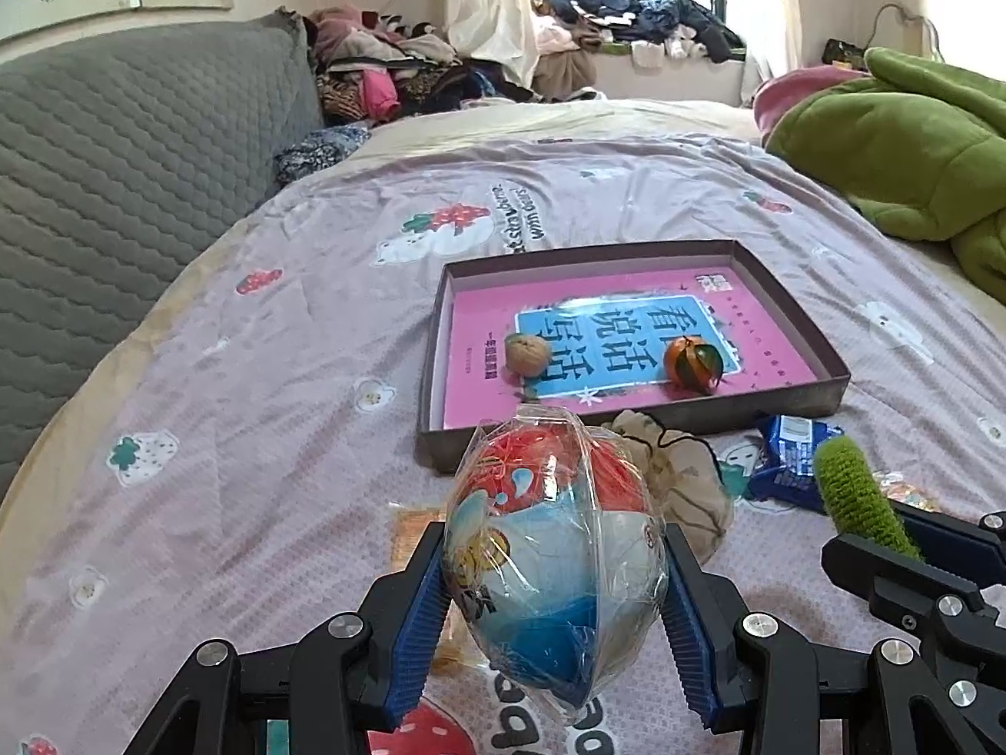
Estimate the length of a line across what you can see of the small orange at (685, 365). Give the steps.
Actual size ≈ 4.2 cm
Edge pixels: (663, 365), (722, 365)
Apparent size = 722 − 663 = 59 px
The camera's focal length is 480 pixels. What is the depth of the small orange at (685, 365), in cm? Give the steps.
Depth = focal length × actual size ÷ apparent size = 480 × 4.2 ÷ 59 = 34.2 cm
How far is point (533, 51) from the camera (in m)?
1.906
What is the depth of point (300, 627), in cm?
20.7
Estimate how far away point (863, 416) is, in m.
0.297
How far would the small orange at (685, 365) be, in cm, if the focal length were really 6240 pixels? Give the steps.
Depth = focal length × actual size ÷ apparent size = 6240 × 4.2 ÷ 59 = 444.2 cm
